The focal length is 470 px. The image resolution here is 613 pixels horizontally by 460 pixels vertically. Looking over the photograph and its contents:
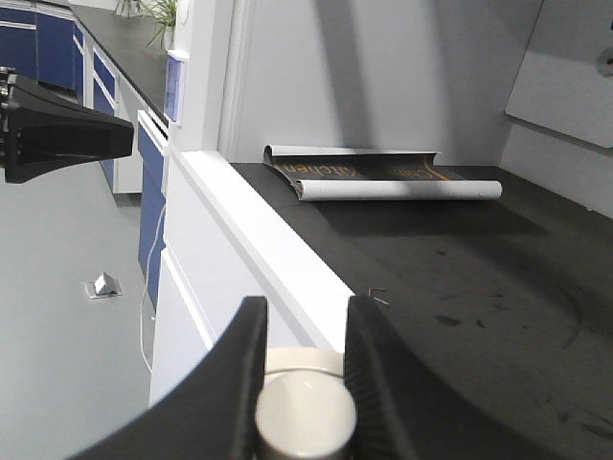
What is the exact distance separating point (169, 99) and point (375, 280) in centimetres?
48.6

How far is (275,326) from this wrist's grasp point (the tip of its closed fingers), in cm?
39.6

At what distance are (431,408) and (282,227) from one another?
54.9 cm

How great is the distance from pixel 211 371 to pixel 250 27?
759 millimetres

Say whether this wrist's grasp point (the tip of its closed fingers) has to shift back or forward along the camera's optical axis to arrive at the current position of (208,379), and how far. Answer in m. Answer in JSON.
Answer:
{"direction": "back", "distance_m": 0.039}

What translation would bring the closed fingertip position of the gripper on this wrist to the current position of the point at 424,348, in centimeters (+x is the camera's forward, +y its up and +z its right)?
(36.0, -10.3, 11.8)

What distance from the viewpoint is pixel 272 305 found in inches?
20.11

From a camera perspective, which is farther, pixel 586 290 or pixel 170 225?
pixel 170 225

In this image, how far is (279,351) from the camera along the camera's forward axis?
0.304 ft

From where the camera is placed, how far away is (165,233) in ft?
3.052

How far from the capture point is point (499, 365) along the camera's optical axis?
480 mm

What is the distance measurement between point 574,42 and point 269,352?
1.107m

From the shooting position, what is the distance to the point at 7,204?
2318 mm

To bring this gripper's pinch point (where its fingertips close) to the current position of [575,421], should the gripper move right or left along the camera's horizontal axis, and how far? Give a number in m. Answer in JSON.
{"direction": "right", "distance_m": 0.239}

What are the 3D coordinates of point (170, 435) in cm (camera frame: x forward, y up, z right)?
(6.2, -2.9, -1.8)

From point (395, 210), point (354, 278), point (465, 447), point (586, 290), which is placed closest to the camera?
point (465, 447)

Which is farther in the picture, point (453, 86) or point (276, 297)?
point (453, 86)

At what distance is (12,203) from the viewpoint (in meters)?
2.338

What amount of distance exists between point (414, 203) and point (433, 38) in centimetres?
33.7

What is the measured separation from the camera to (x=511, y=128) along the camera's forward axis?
112.5 centimetres

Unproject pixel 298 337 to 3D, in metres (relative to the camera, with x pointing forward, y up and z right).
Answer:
(0.453, -0.116, -0.010)

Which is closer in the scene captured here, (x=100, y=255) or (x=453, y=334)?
(x=453, y=334)

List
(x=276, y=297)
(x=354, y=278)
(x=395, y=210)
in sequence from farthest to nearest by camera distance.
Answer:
(x=395, y=210)
(x=354, y=278)
(x=276, y=297)

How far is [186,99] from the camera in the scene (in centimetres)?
77.4

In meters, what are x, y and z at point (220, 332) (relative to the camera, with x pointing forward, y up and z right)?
(0.675, -0.164, -0.126)

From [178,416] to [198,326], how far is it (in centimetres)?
71.6

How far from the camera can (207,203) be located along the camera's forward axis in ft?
2.277
